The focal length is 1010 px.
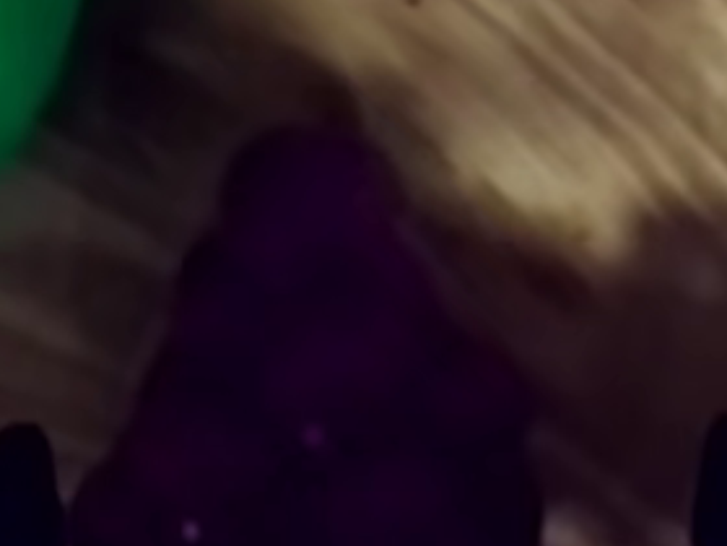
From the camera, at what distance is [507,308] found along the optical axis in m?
0.137

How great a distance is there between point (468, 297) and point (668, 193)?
30 millimetres

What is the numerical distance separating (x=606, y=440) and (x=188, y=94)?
0.077 metres

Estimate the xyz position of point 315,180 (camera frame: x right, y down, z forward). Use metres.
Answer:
(-0.005, -0.010, 0.114)

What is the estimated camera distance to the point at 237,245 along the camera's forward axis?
0.114 metres

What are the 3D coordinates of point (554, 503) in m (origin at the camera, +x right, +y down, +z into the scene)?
(0.029, 0.035, 0.149)

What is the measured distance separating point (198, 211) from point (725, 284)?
2.87 inches

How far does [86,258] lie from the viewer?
0.139 m

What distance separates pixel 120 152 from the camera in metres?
0.132

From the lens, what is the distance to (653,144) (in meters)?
0.126

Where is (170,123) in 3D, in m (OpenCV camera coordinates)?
(-0.025, -0.019, 0.130)

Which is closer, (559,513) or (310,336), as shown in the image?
(310,336)

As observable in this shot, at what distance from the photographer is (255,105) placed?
12.9 centimetres

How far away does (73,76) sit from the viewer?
129mm

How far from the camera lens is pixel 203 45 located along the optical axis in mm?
126

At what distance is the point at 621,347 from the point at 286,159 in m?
0.055

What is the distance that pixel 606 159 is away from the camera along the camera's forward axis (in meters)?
0.128

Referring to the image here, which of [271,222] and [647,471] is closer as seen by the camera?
[271,222]

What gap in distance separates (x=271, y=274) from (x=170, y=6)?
0.039 m
